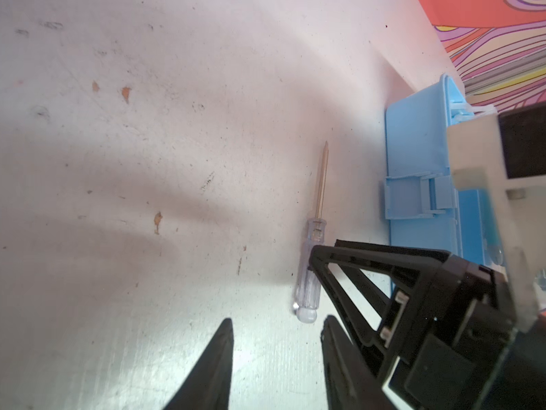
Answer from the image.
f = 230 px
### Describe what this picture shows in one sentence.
A black robotic gripper is next to a clear-handled screwdriver lying on a scuffed white surface, with a light blue box to the right.

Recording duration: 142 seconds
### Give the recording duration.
142 seconds

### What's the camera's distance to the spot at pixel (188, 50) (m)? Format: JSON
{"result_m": 0.142}

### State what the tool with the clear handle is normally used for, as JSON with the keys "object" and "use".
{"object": "screwdriver", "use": "turning screws"}

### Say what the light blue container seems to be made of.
Plastic

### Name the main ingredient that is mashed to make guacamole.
Avocado

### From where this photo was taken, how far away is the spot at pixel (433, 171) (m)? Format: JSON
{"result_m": 0.247}

